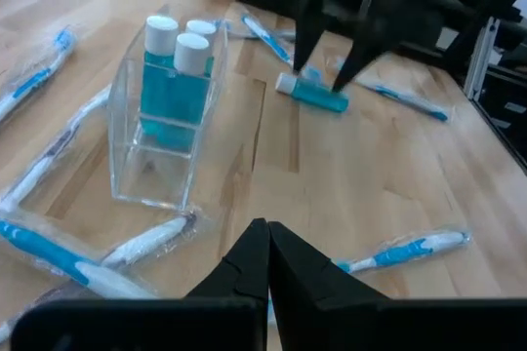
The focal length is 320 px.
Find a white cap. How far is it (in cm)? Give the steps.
Location: (162, 25)
Opposite edges: (146, 34), (176, 36)
Size in the image = √((176 − 146)² + (36 − 34)²) = 30 px
True size ≈ 1.5 cm
Depth = focal length × true size ÷ size in the image = 320 × 1.5 ÷ 30 = 16.0 cm
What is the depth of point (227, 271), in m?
0.070
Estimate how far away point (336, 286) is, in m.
0.063
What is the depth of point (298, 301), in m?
0.068
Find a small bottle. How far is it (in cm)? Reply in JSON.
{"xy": [199, 27], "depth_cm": 17.1}
